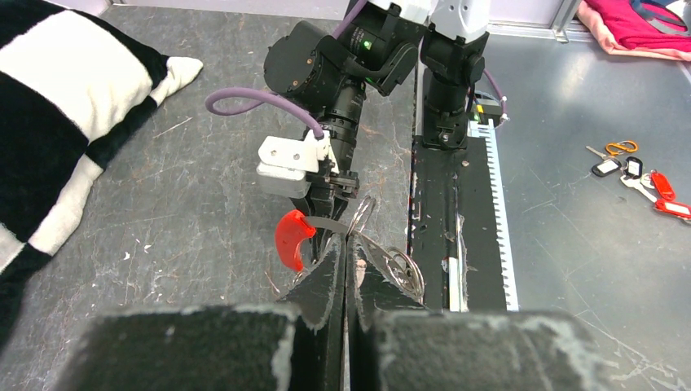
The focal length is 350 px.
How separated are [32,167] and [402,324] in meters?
0.53

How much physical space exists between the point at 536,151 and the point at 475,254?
0.22 meters

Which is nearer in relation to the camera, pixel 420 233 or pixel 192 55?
pixel 420 233

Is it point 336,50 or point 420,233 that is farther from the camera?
point 420,233

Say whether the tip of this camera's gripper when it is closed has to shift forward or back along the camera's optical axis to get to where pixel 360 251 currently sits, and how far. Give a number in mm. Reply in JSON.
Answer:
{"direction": "back", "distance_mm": 30}

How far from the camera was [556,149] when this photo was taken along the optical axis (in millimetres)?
550

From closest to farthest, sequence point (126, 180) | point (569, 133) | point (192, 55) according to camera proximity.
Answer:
point (126, 180), point (569, 133), point (192, 55)

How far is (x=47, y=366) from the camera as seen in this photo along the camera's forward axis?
36.7 cm

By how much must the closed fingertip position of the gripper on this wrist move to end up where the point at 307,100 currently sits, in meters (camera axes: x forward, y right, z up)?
(0.177, -0.038, 0.108)

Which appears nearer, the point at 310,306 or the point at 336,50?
the point at 310,306

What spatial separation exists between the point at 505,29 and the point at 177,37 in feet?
2.29

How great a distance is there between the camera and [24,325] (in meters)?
0.39

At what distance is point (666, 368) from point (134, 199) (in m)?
0.67

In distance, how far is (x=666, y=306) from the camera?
16.04 inches

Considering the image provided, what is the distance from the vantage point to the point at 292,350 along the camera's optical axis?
0.117ft

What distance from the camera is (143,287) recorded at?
0.42 meters

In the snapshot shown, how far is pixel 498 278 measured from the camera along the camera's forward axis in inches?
16.66

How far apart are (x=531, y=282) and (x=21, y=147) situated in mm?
614

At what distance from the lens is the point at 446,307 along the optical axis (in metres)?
0.41

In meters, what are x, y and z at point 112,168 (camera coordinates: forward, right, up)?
(0.522, -0.357, 0.043)

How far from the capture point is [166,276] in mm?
426

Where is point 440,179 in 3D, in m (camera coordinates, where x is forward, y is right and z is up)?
(0.515, 0.130, 0.025)

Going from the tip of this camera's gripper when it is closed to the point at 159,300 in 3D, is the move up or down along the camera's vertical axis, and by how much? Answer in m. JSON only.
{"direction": "down", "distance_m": 0.103}

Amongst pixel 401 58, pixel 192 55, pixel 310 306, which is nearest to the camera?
pixel 310 306

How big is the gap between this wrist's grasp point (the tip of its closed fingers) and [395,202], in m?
0.35

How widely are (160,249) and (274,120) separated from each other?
0.27 metres

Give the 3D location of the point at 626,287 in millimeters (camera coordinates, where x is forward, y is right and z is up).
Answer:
(419, 331, -110)
